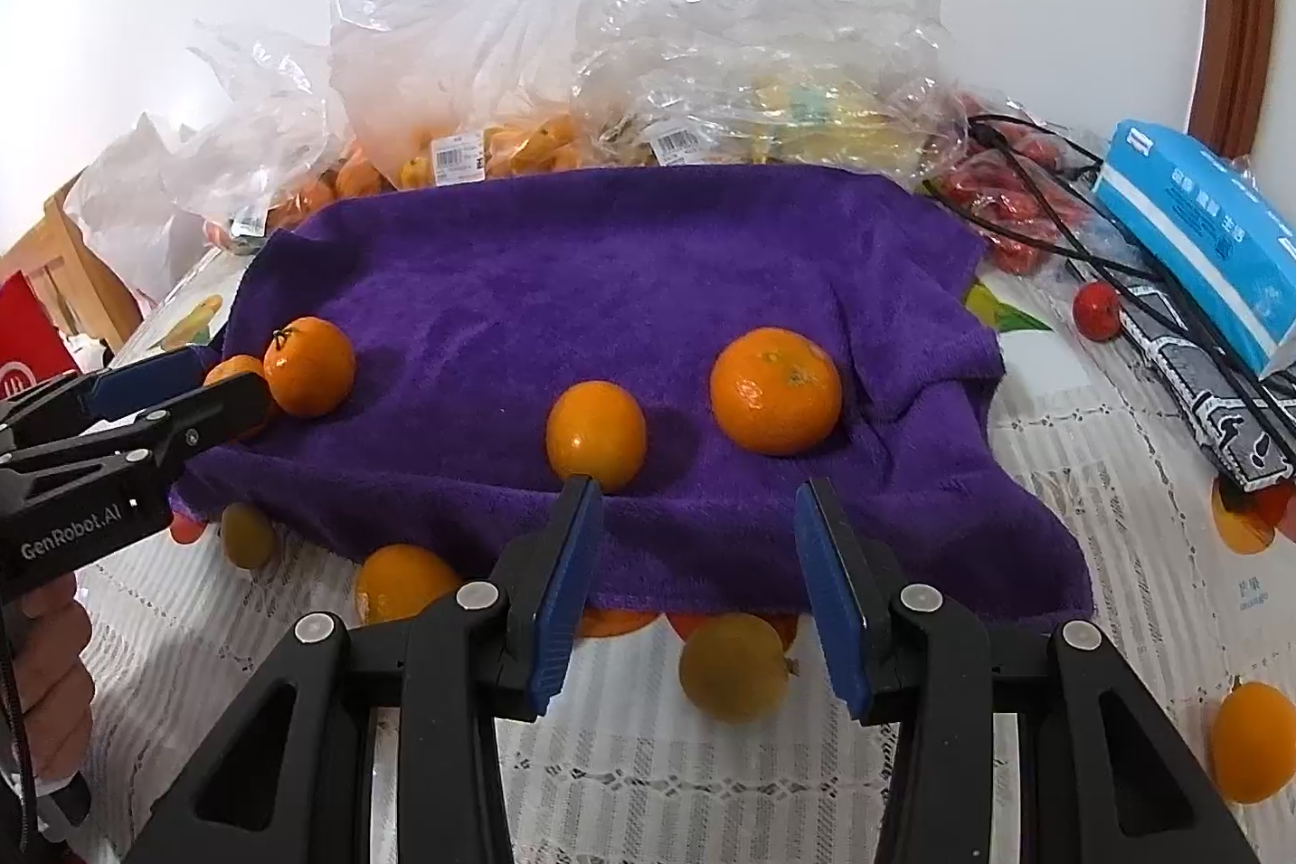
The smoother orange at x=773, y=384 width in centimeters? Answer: 4.1
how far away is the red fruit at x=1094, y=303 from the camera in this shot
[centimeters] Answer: 21.1
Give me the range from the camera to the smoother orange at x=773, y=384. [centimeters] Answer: 16.5
